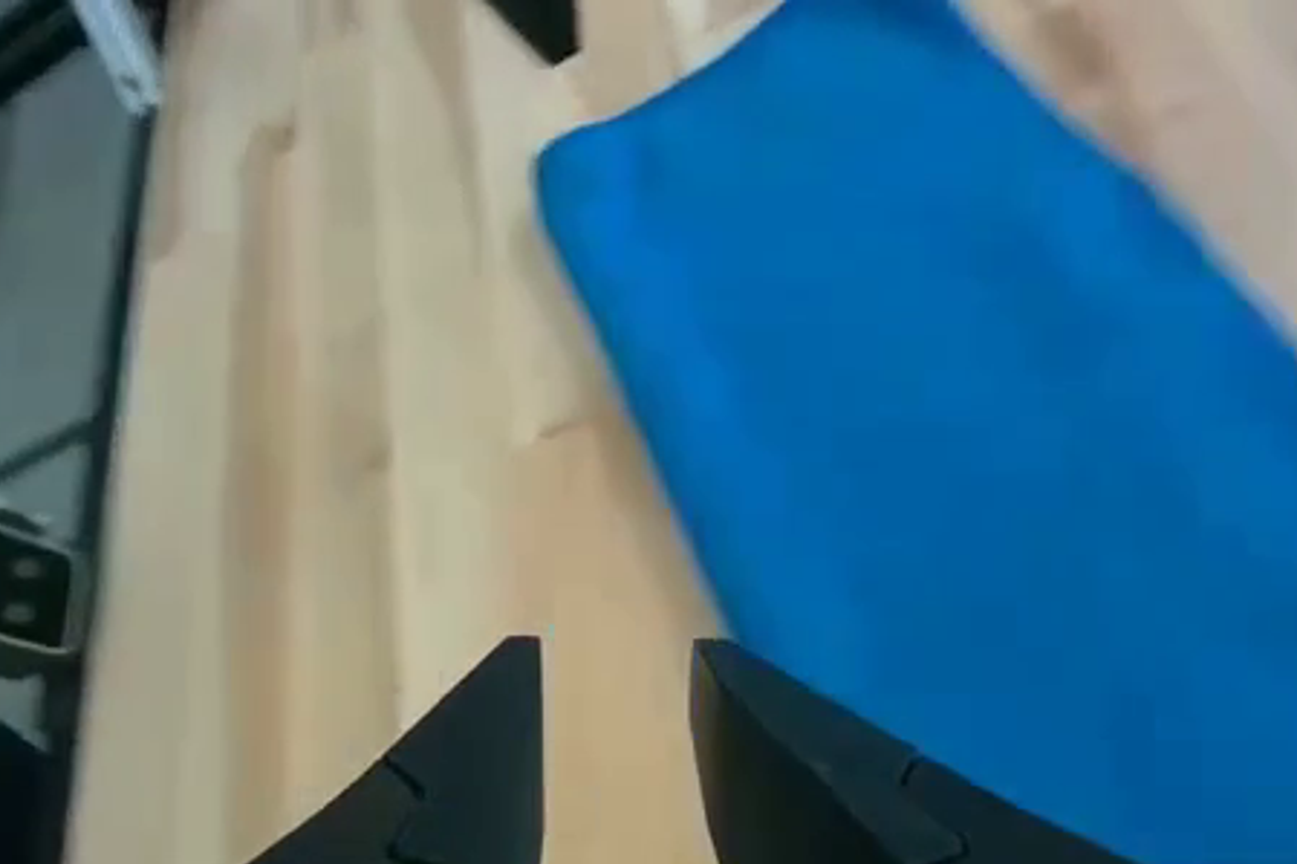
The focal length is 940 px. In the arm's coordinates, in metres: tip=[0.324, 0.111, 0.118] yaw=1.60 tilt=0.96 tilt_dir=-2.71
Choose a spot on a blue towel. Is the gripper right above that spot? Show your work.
Blue towel: pixel (1052, 530)
Spot straight below the gripper: (882, 840)
Error right in the picture ≈ 0.049 m
Error up in the picture ≈ 0.065 m
Picture right, in the arm's axes = (cos(yaw), sin(yaw)) = (cos(1.60), sin(1.60)) = (-0.029, 1.000)
Picture up, in the arm's axes = (-sin(yaw), cos(yaw)) = (-1.000, -0.029)
Move = error right * picture right + error up * picture up = 0.049 * (-0.029, 1.000) + 0.065 * (-1.000, -0.029) = (-0.066, 0.047) m
New position = tip + move = (0.324, 0.111) + (-0.066, 0.047) = (0.258, 0.158) m
Length of the move = sqrt((-0.066)^2 + 0.047^2) = 0.081 m
Lined up (within 0.02 m)? 0.081 >= 0.02, so no
